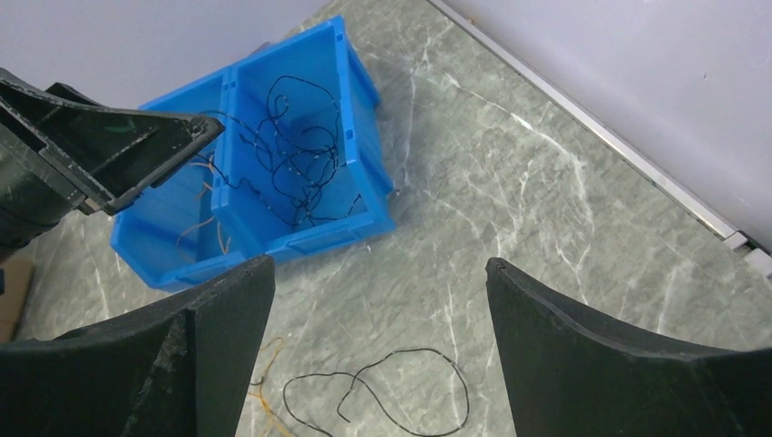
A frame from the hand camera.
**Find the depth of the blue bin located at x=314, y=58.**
18.8 in

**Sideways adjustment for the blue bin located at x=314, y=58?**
left 3.6 in

